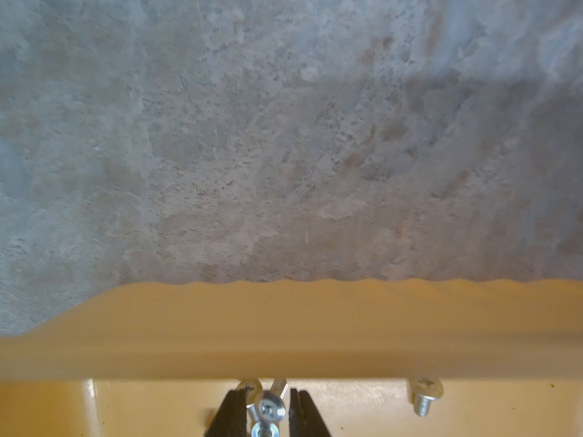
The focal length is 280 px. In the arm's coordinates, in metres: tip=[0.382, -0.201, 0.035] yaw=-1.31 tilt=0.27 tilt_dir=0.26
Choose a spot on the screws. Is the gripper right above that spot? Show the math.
Screws: pixel (270, 412)
Spot straight below the gripper: (270, 362)
Offset right in the picture ≈ 0.000 m
Offset up in the picture ≈ -0.019 m
Picture right, in the arm's axes = (cos(yaw), sin(yaw)) = (cos(-1.31), sin(-1.31)) = (0.258, -0.966)
Picture up, in the arm's axes = (-sin(yaw), cos(yaw)) = (0.966, 0.258)
Move = offset right × picture right + offset up × picture up = 0.000 × (0.258, -0.966) + (-0.019) × (0.966, 0.258) = (-0.018, -0.005) m
Goal = tip + move = (0.382, -0.201) + (-0.018, -0.005) = (0.364, -0.206) m
Distance to move = √((-0.018)² + (-0.005)²) = 0.019 m
Lined up (within 0.02 m)? 0.019 < 0.02, so yes
